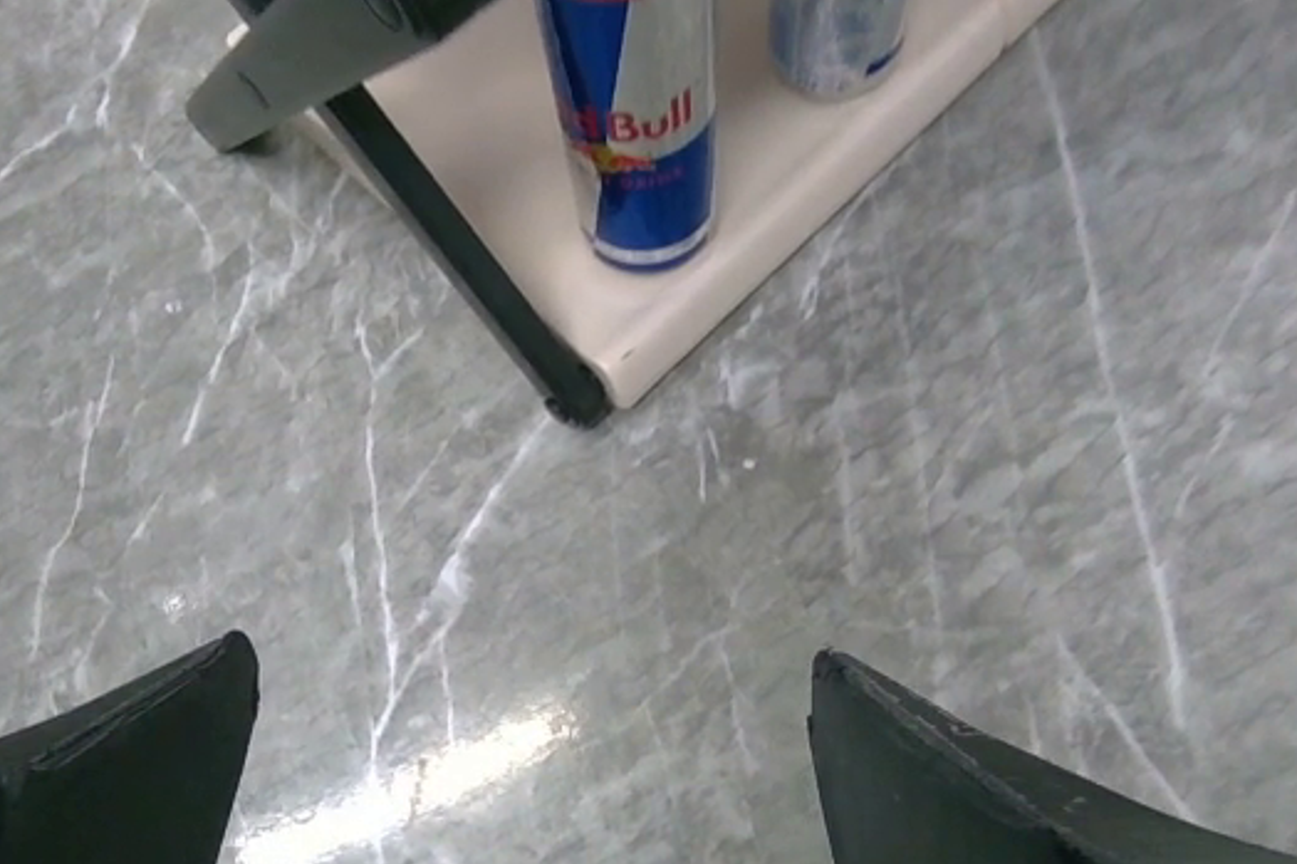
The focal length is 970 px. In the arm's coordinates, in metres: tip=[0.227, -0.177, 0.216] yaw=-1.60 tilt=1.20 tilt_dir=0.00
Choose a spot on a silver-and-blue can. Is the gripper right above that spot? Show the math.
Silver-and-blue can: pixel (837, 3)
Where the gripper would land: (598, 787)
Error right in the image ~ 0.089 m
Error up in the image ~ 0.267 m
Image right, in the arm's axes = (cos(yaw), sin(yaw)) = (cos(-1.60), sin(-1.60)) = (-0.029, -1.000)
Image up, in the arm's axes = (-sin(yaw), cos(yaw)) = (1.000, -0.029)
Move = error right * image right + error up * image up = 0.089 * (-0.029, -1.000) + 0.267 * (1.000, -0.029) = (0.264, -0.097) m
New position = tip + move = (0.227, -0.177) + (0.264, -0.097) = (0.491, -0.274) m
Length of the move = sqrt(0.264**2 + (-0.097)**2) = 0.281 m
Lined up (within 0.02 m)? 0.281 >= 0.02, so no
